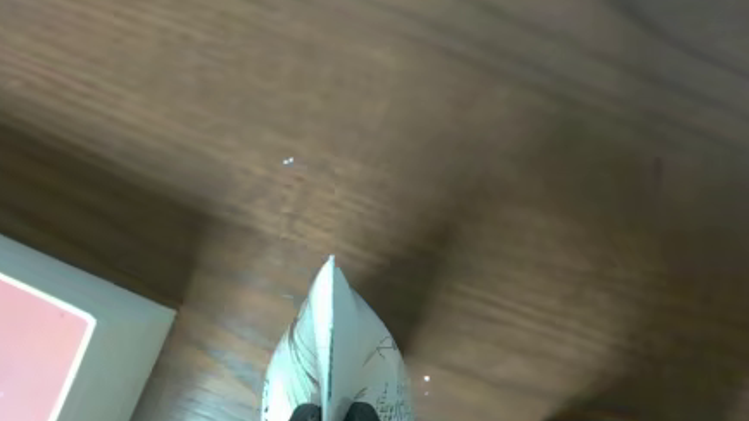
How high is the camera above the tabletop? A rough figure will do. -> 28 cm.
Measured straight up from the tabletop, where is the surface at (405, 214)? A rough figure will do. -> 0 cm.
